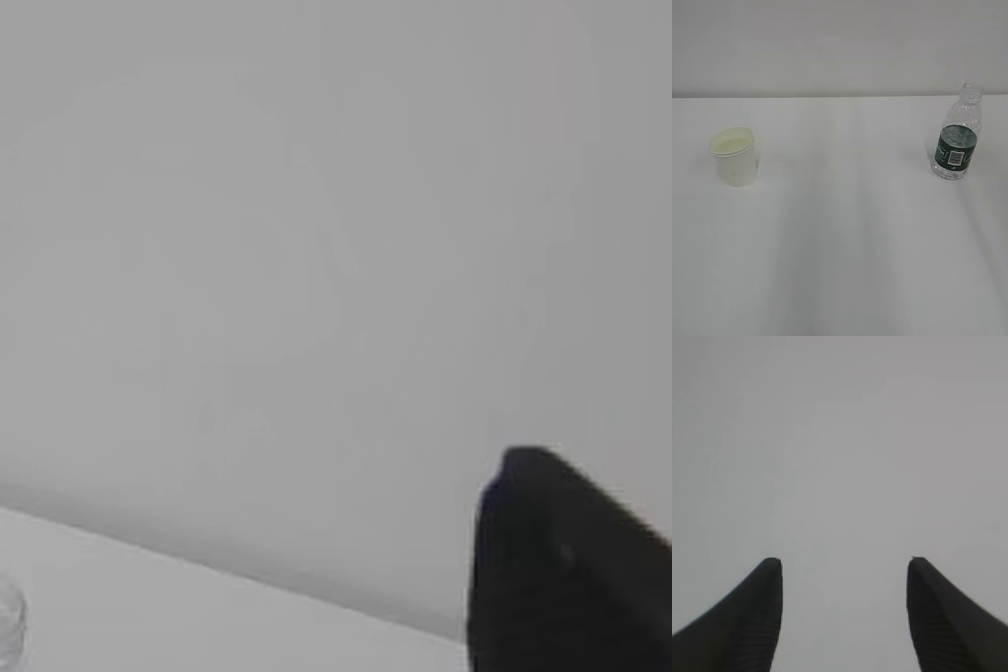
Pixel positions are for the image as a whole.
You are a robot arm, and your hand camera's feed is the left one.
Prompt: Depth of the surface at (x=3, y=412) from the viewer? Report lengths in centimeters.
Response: Around 62.0cm.

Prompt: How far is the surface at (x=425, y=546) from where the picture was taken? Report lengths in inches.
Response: Around 25.3in.

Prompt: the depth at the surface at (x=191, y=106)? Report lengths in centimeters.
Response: Around 53.1cm.

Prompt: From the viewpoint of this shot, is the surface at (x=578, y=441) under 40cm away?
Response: No.

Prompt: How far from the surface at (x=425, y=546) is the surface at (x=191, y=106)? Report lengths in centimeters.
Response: Around 24.6cm.

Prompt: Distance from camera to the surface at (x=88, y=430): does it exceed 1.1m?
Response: No.

